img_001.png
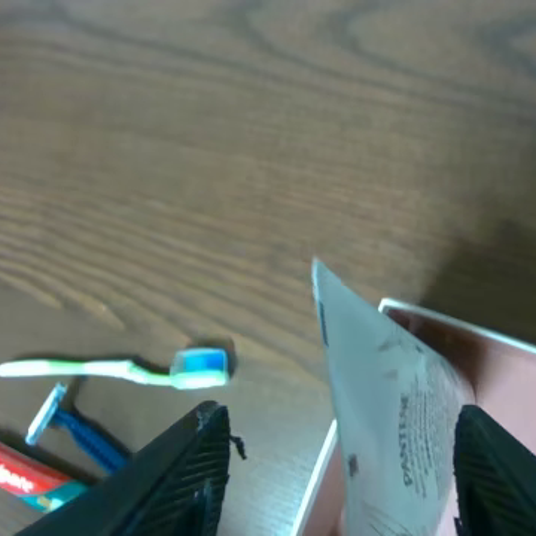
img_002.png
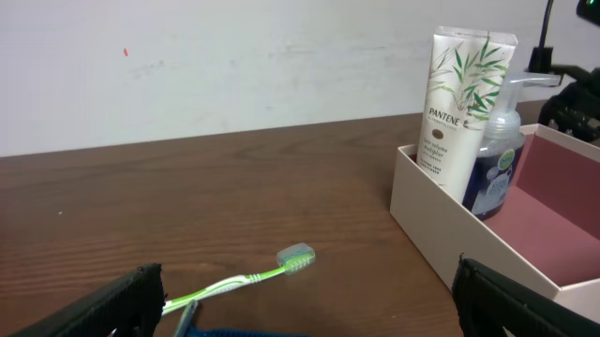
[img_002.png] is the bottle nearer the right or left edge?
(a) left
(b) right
b
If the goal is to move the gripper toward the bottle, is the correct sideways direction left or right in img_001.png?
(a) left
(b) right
a
